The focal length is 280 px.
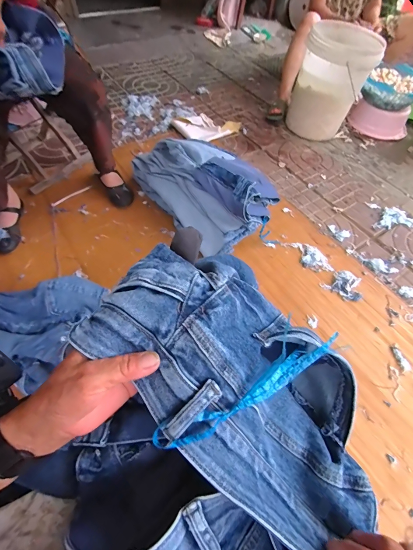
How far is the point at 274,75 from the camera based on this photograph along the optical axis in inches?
82.94

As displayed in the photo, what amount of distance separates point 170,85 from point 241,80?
18.80 inches

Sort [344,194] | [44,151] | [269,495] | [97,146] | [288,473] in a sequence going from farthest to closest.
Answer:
[44,151]
[344,194]
[97,146]
[288,473]
[269,495]

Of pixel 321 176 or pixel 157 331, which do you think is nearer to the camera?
pixel 157 331

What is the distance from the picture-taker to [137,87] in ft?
5.805

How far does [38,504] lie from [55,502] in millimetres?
16

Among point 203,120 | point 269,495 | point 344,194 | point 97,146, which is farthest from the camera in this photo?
point 203,120

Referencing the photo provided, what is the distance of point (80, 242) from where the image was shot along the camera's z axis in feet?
3.155

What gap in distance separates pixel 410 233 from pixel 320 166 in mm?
479

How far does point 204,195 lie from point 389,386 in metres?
0.732

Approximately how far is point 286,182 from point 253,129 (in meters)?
0.450

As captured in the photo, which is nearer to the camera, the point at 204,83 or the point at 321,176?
the point at 321,176

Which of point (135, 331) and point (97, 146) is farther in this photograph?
point (97, 146)

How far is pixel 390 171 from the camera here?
1340 millimetres

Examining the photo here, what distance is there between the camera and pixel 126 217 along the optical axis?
102.9cm

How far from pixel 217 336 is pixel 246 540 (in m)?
0.178

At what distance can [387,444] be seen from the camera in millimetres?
634

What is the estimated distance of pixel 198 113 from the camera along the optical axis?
1.520 metres

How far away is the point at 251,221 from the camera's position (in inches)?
33.67

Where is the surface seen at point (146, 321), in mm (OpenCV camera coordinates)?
(-49, 38, 230)

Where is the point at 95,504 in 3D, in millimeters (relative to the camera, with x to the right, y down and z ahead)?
(-104, 216, 265)

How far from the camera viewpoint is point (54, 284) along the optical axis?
0.717 metres

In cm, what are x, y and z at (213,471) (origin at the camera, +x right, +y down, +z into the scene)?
(0.6, 15.4, 22.1)
